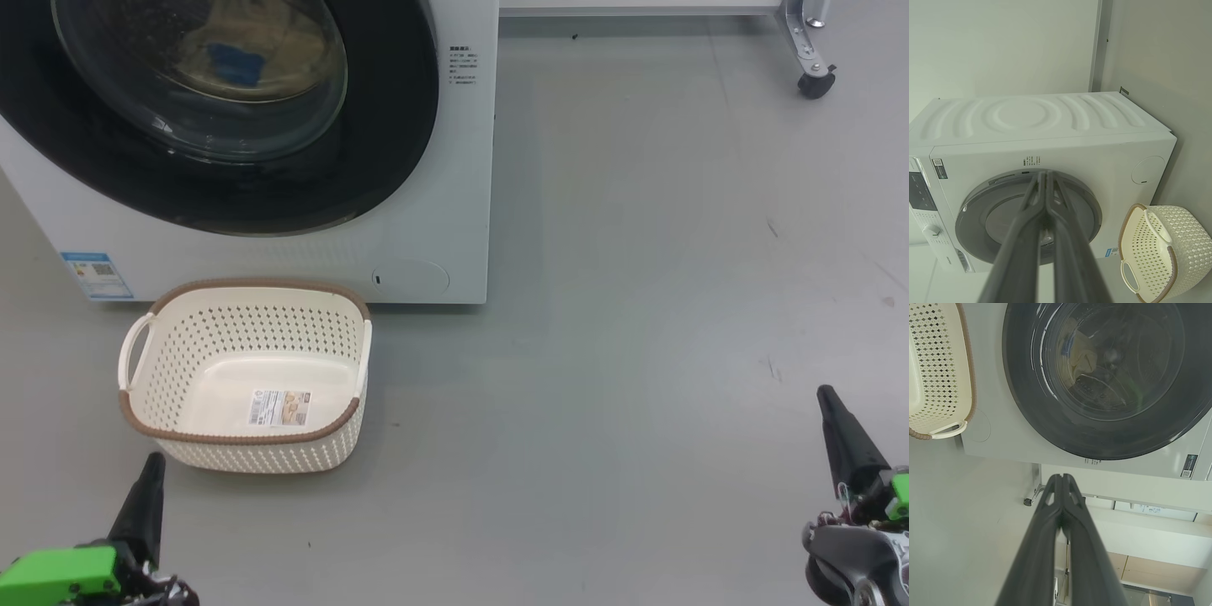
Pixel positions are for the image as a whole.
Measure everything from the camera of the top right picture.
**Question:** Next: pixel (961, 164) or pixel (1008, 128), which is closer to the camera?
**Answer:** Pixel (961, 164).

**Question:** From the camera, how far is pixel (947, 153)?
**Answer:** Approx. 48 centimetres.

**Question:** Could you estimate how far the door located at (977, 219) is from the camera?
**Answer:** Approx. 56 centimetres.

**Question:** Find which of pixel (1084, 131) and pixel (1086, 83) lies farther from the camera.
**Answer:** Pixel (1086, 83).

**Question:** How far into the scene is pixel (1166, 273), counting from the camera?
**Answer:** Approx. 67 centimetres.

**Question:** What is the distance between pixel (1166, 273) and pixel (1008, 128), measured point to point?
**Answer:** Approx. 67 centimetres.

**Question:** Distance of pixel (1132, 167) from the lens?
**Answer:** Approx. 62 centimetres.

